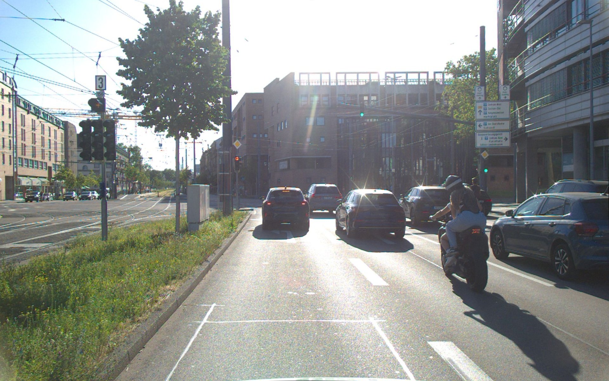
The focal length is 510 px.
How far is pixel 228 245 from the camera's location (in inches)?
492

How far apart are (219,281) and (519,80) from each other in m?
31.4

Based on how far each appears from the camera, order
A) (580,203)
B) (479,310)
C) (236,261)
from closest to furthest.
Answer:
1. (479,310)
2. (580,203)
3. (236,261)

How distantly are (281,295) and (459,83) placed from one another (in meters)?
51.1

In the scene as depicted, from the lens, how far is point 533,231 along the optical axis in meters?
9.92

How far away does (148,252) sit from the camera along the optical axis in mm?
9600

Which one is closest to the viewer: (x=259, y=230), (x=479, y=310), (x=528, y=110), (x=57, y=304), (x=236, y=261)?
(x=57, y=304)

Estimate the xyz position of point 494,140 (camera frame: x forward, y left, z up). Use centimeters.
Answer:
(3345, -1209, 292)

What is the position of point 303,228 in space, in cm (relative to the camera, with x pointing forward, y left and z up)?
(1856, 21, -142)

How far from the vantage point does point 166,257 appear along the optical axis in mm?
9339

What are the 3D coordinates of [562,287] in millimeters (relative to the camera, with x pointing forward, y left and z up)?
(8056, -3981, -1499)

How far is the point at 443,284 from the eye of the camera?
8321 mm

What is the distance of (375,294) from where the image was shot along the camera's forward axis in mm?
7360

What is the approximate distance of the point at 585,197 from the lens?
8.88m

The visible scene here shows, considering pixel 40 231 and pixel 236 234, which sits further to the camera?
pixel 40 231

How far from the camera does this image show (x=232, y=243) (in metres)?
13.5

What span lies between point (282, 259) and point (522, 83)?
31.3 meters

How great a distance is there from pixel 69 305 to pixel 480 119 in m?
31.5

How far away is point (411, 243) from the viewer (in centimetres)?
1399

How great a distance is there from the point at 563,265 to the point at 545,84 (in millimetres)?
23337

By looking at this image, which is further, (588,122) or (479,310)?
(588,122)

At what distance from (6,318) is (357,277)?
5.21m
